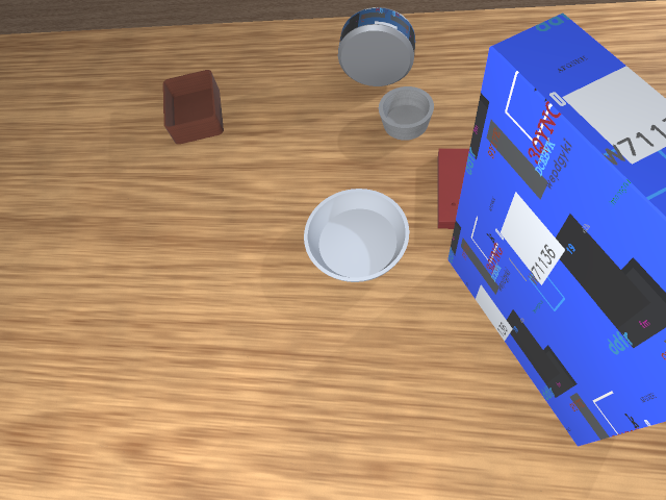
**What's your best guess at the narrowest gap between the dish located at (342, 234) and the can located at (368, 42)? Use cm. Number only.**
15.7

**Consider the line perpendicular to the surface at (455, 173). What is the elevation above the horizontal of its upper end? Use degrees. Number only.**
90

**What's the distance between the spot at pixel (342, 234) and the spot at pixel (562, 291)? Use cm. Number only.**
23.8

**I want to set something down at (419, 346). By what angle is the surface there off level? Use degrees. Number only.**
0

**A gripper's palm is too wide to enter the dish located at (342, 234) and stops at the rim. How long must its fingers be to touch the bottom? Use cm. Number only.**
1.9

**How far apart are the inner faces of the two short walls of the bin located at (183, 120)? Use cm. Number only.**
7.6

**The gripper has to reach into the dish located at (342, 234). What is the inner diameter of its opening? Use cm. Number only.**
9.4

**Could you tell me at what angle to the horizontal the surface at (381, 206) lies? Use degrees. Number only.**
65

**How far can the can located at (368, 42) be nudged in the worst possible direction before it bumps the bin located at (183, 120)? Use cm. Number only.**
15.0

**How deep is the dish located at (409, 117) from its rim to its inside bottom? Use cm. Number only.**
2.0

